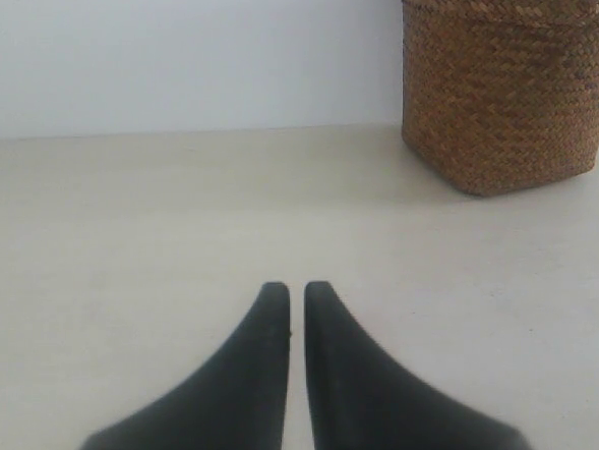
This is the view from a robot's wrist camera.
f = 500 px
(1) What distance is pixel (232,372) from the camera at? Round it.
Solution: 8cm.
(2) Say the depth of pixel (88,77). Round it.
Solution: 62cm.
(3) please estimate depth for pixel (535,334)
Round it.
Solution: 36cm.
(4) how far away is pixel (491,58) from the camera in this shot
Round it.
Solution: 43cm.
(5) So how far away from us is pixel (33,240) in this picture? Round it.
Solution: 47cm.
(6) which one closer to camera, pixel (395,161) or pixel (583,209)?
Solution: Pixel (583,209).
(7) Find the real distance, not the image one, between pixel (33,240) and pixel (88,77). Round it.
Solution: 25cm.
